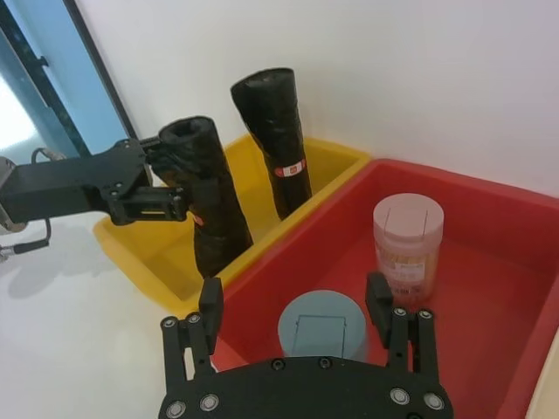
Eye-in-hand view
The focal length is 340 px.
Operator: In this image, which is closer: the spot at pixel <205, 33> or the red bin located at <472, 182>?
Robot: red bin located at <472, 182>
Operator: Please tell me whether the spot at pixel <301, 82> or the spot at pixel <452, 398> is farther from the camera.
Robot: spot at pixel <301, 82>
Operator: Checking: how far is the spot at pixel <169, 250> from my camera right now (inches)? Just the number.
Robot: 15.3
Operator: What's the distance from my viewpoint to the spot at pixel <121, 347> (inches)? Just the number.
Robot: 12.2
